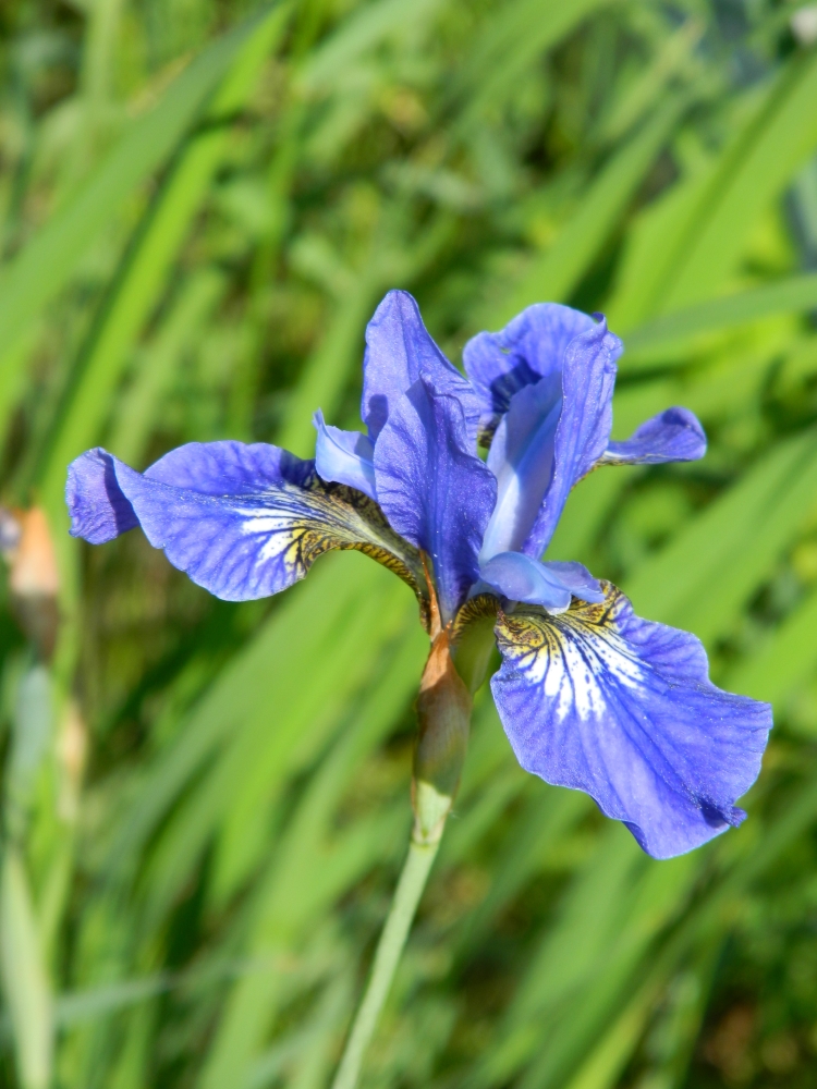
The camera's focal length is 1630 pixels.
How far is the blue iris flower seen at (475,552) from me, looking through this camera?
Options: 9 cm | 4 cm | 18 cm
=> 18 cm
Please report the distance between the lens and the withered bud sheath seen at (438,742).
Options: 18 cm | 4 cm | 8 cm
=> 18 cm
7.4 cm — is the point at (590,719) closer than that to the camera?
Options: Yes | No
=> No
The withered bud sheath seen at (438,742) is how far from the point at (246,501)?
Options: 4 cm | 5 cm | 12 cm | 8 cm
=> 4 cm
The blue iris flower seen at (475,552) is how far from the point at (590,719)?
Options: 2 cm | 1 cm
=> 2 cm
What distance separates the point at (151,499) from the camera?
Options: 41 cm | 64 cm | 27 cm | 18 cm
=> 18 cm
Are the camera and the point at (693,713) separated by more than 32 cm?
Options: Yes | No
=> No
